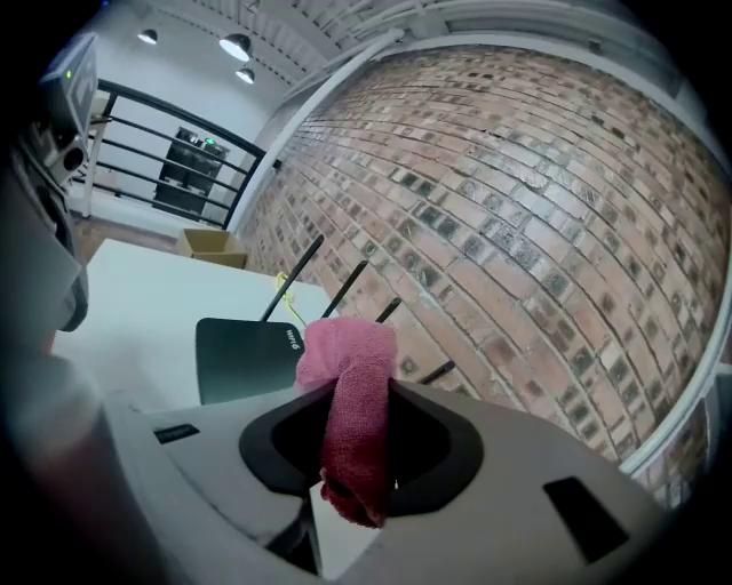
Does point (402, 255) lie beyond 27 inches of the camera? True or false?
False
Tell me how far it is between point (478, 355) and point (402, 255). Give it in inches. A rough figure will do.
12
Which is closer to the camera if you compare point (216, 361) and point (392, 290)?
point (216, 361)
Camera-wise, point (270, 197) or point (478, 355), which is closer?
point (478, 355)
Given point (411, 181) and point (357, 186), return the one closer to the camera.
point (411, 181)
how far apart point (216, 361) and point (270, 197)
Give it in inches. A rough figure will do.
57
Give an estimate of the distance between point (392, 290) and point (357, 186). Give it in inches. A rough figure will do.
17
